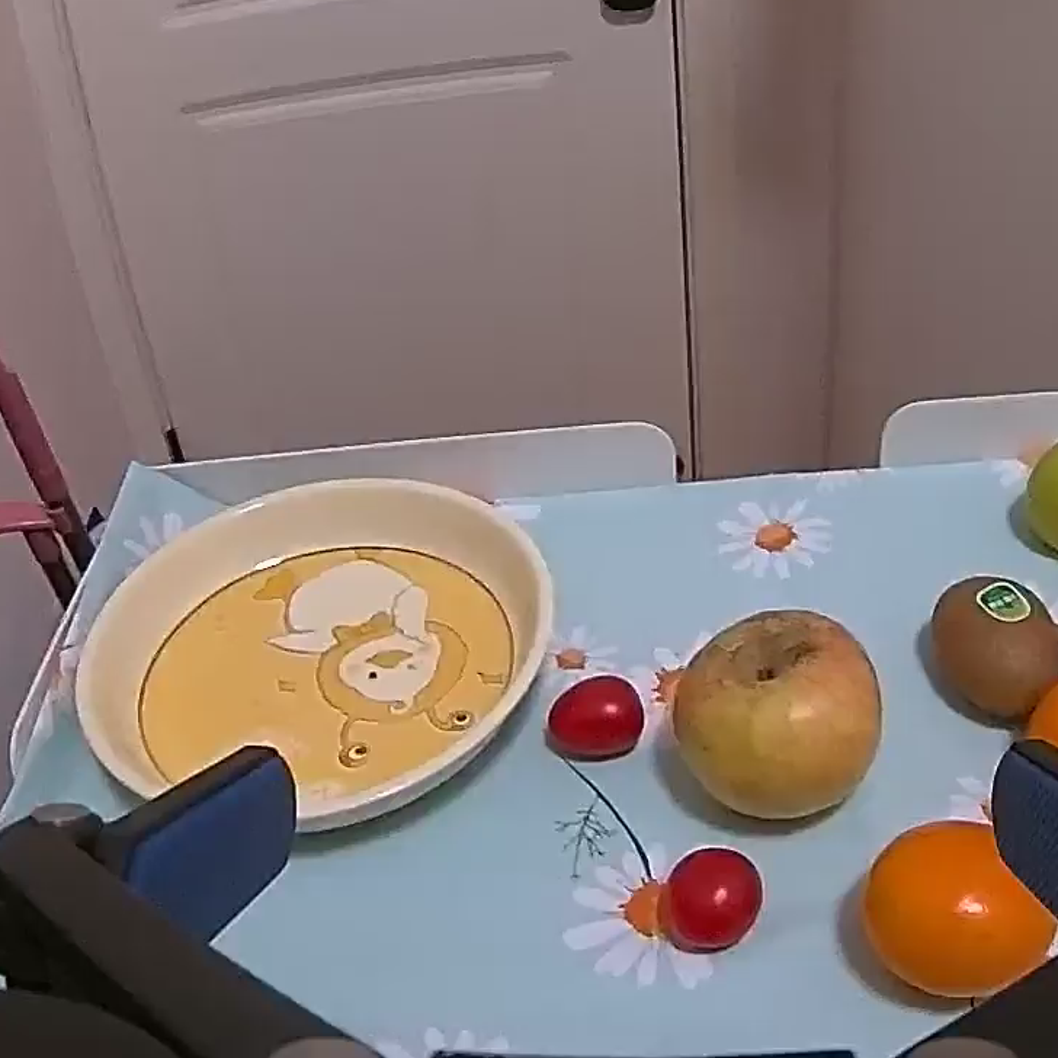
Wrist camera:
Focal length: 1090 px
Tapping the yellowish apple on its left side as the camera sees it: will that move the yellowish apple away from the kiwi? No
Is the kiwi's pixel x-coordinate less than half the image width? No
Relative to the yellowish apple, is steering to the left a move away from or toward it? Away from
